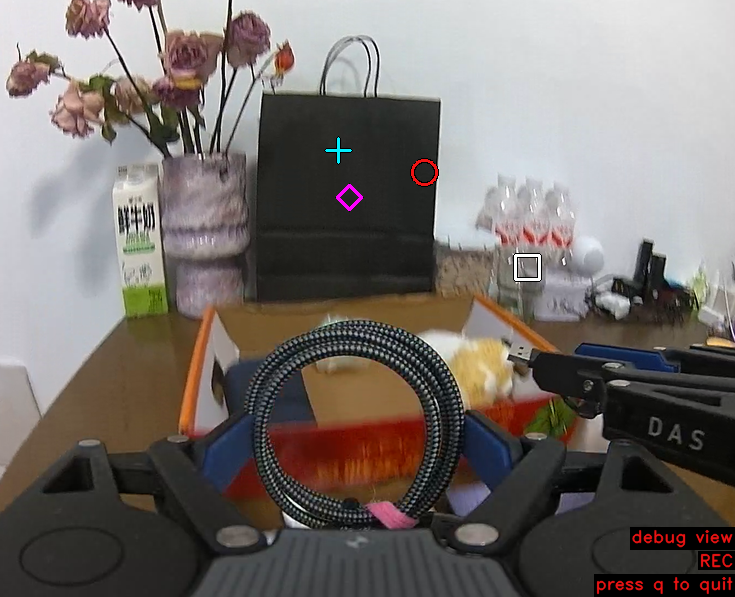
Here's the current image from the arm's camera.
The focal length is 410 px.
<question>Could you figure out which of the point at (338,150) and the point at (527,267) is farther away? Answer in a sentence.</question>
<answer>Between the point at (338,150) and the point at (527,267), the one lying at greater depth is the point at (527,267).</answer>
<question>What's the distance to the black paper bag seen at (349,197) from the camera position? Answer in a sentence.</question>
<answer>From the viewpoint of this photo, the black paper bag seen at (349,197) is 56.0 centimetres away.</answer>
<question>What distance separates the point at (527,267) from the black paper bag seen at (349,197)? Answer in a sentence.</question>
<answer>Going straight from the point at (527,267) to the black paper bag seen at (349,197) covers 32.1 centimetres.</answer>
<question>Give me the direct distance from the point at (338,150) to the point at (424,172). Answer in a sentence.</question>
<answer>Between the point at (338,150) and the point at (424,172), the distance is 12.3 centimetres.</answer>
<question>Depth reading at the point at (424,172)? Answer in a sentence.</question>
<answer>The distance between the camera and the point at (424,172) comes out to 55.2 centimetres.</answer>
